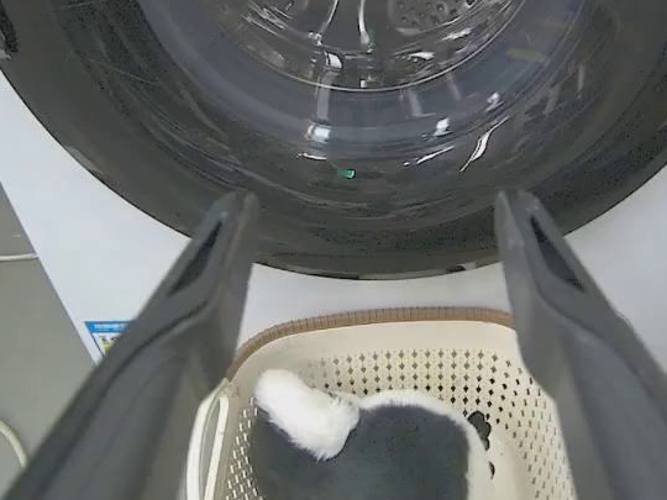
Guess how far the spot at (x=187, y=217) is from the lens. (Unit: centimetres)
46.4 centimetres.
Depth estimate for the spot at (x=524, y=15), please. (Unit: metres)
0.396 metres.
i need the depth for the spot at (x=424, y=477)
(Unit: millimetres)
492 millimetres.
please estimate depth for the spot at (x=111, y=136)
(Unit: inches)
16.9 inches.
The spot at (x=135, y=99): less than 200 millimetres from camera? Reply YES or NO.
NO.
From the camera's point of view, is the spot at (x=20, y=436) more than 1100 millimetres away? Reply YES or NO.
NO.
